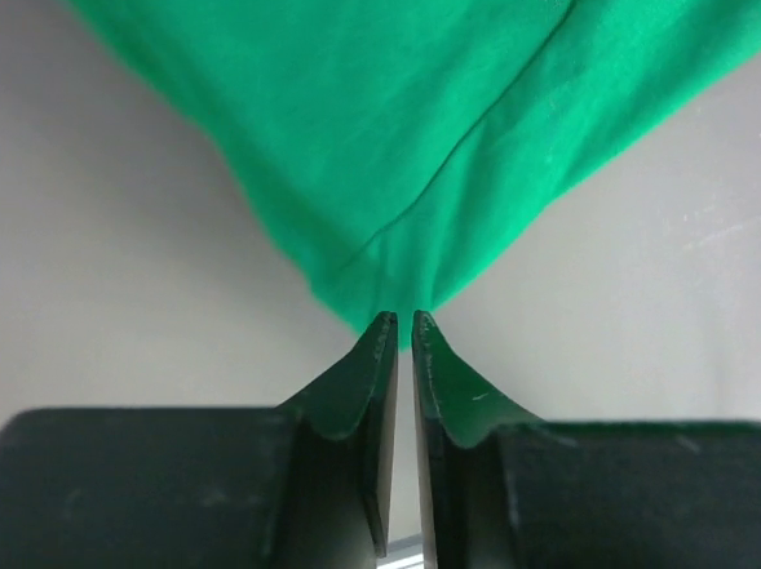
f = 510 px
Give the along-axis distance from the fingertip plane to the green fabric at x=407, y=105.
[A] 167 mm [B] 45 mm [C] 86 mm
[B]

